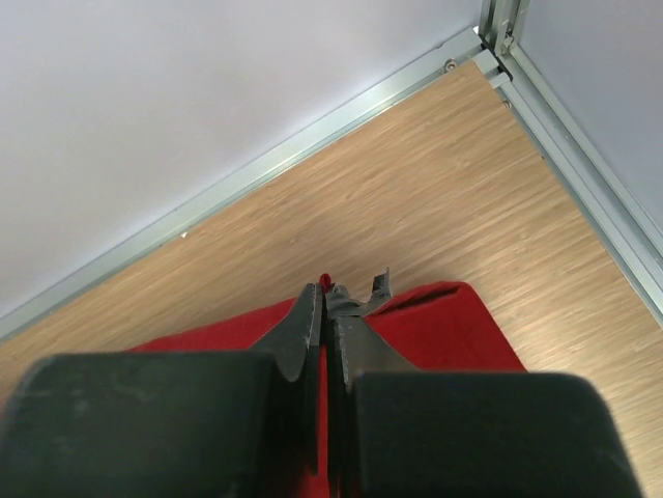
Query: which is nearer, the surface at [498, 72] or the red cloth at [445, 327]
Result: red cloth at [445, 327]
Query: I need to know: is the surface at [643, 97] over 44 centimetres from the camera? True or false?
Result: False
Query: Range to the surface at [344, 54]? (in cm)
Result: 34.8
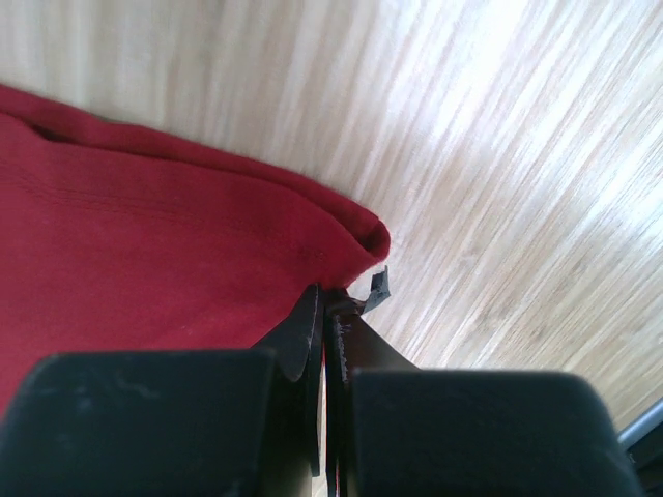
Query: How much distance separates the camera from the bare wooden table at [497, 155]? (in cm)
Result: 13.7
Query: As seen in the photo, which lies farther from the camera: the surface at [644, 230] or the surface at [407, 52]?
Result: surface at [644, 230]
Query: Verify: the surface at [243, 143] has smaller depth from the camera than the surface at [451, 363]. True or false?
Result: True
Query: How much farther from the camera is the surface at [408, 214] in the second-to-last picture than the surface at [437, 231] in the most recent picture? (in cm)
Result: 21.3
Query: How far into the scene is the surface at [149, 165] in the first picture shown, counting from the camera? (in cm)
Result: 36.2
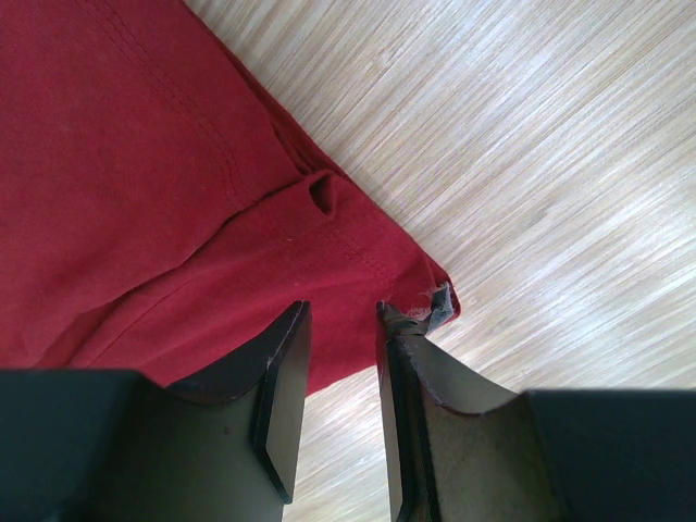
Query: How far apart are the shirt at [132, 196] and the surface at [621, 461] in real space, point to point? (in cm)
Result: 17.4
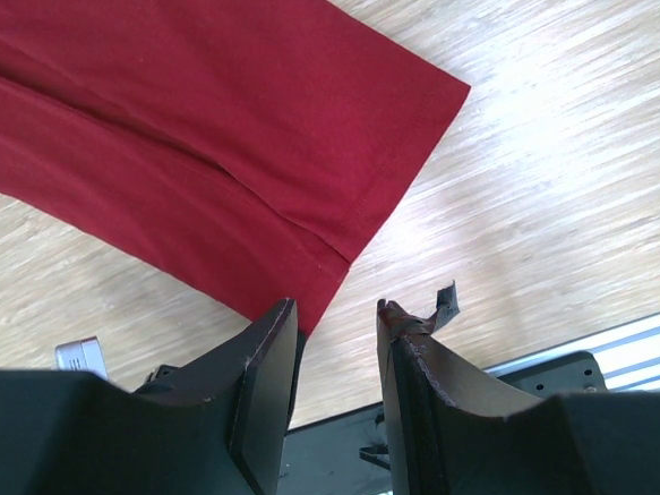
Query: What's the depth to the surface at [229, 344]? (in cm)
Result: 10.0
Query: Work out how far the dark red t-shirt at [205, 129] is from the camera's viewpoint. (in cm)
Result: 32.3
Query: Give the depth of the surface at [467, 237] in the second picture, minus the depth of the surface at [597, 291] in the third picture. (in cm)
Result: -4.7
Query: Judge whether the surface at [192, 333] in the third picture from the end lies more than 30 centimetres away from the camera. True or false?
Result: False
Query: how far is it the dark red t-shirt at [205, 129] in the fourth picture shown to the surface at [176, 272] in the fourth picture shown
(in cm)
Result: 12.3
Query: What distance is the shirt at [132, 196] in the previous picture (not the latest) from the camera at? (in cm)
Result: 16.5
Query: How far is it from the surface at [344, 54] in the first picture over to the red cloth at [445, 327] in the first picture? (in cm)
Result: 24.4
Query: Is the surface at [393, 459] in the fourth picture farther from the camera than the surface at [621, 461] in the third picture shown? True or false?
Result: True
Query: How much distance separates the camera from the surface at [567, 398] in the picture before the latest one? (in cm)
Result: 3.4
